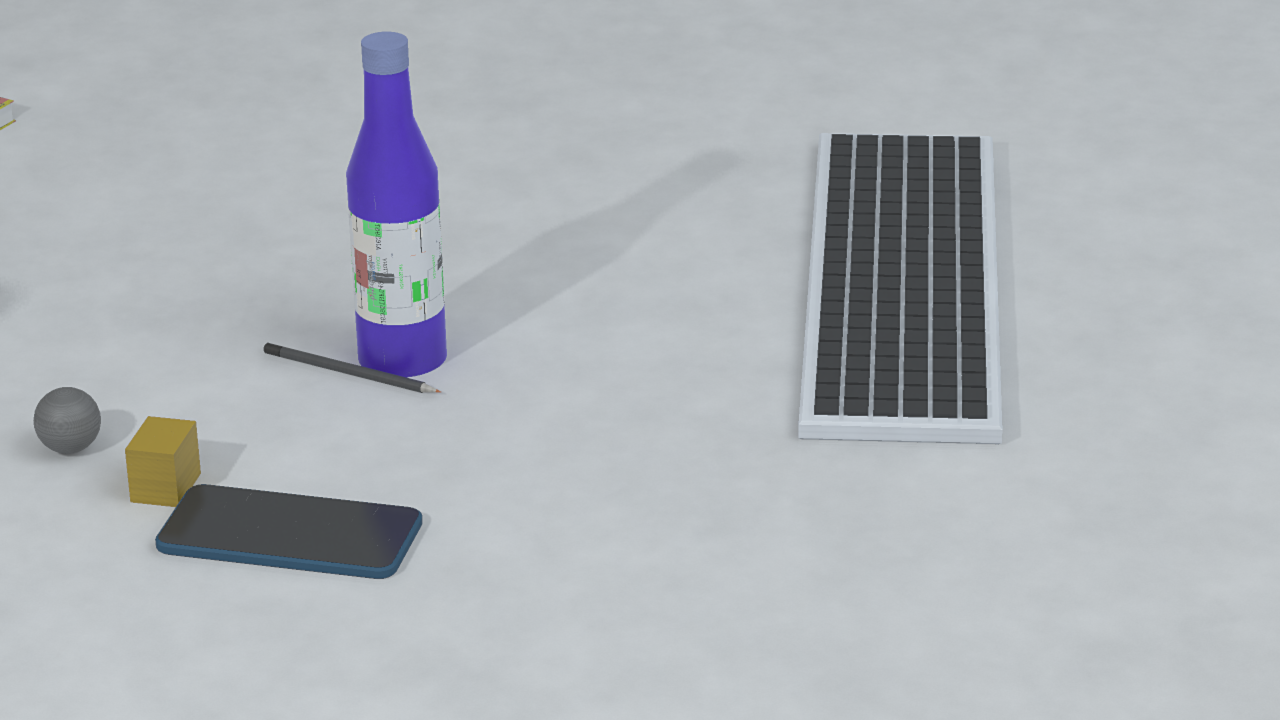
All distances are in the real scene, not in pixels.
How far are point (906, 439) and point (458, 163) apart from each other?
1.711 feet

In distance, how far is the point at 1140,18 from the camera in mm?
2736

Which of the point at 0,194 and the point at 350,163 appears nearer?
the point at 350,163

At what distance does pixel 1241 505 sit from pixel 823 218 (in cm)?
44.5

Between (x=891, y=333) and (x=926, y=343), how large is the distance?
2.6 cm

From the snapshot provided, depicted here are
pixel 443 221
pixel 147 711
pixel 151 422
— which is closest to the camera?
pixel 147 711

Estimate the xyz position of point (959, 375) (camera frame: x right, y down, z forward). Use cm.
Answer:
(20.9, 1.0, 219.7)

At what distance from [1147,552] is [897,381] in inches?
9.11

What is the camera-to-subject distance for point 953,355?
7.265 ft

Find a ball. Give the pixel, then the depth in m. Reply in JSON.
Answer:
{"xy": [67, 420], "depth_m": 2.128}

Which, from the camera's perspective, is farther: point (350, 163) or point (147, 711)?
point (350, 163)

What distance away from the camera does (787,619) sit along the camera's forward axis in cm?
197.4

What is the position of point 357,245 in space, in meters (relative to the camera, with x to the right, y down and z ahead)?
(-0.185, -0.075, 2.199)

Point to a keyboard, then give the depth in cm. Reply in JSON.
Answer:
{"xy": [903, 292], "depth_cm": 229.9}

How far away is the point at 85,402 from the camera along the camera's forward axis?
2137 mm

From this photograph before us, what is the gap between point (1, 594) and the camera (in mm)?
2011

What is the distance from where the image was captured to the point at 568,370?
2.240m

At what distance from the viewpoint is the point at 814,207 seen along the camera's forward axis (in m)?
2.418

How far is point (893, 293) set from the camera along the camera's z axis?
2291mm
